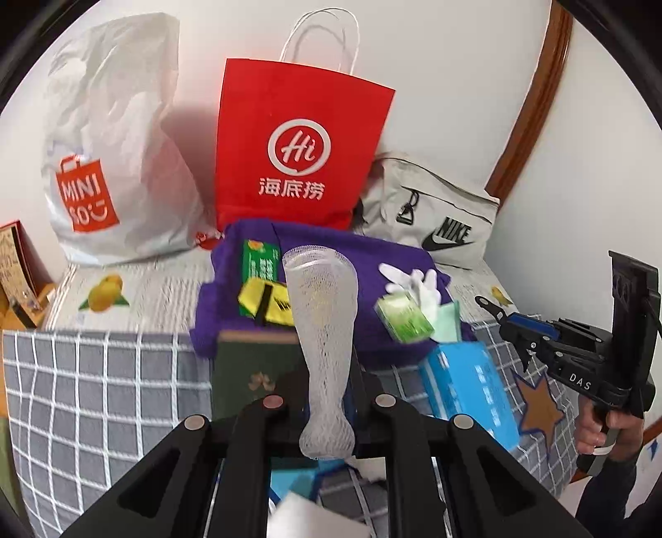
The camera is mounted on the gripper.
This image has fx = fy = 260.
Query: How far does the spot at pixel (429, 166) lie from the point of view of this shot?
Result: 39.5 cm.
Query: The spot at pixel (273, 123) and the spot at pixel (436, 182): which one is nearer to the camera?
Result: The spot at pixel (273, 123).
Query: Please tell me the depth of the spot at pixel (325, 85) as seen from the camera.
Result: 24.4 cm.
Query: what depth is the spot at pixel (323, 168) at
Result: 33.8 cm.
